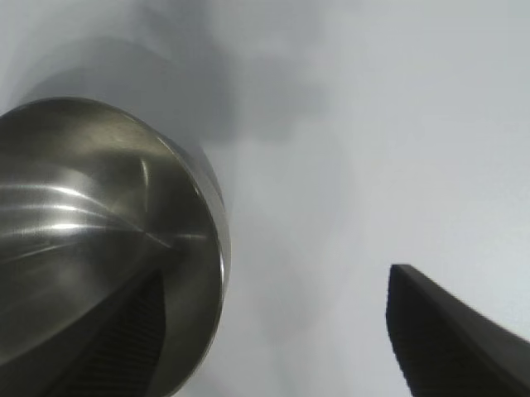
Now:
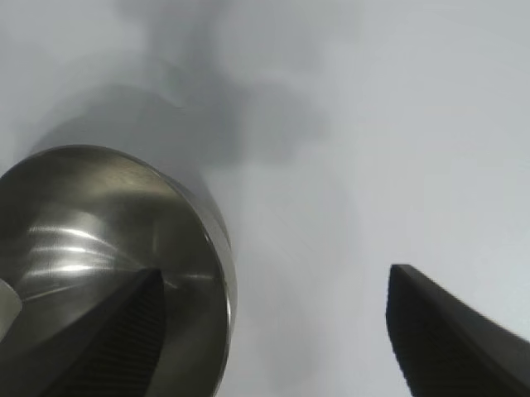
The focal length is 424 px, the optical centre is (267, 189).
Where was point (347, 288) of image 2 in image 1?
[341, 247]
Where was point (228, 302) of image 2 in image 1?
[222, 261]
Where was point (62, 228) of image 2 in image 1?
[50, 186]
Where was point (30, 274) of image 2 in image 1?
[19, 232]
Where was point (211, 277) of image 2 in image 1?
[205, 236]
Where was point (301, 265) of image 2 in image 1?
[296, 225]
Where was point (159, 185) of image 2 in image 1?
[149, 142]
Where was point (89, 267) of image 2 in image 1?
[80, 226]
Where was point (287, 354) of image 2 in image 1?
[281, 311]
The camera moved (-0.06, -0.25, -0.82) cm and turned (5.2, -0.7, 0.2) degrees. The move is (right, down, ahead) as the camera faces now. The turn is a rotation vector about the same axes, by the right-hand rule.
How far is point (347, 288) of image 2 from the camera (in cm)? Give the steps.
In image 1: (341, 247)
Lens distortion: small
Without the rotation = (341, 247) rotated by (-5.2, 0.7, -0.2) degrees = (348, 287)
Parallax in x = 348 - 347 = 1 px, too small to triangulate
Depth ≈ 31.9 cm
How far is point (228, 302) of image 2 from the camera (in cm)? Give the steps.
In image 1: (222, 261)
Lens distortion: small
Without the rotation = (222, 261) rotated by (-5.2, 0.7, -0.2) degrees = (227, 301)
Parallax in x = 227 - 228 = -1 px, too small to triangulate
Depth ≈ 24.2 cm
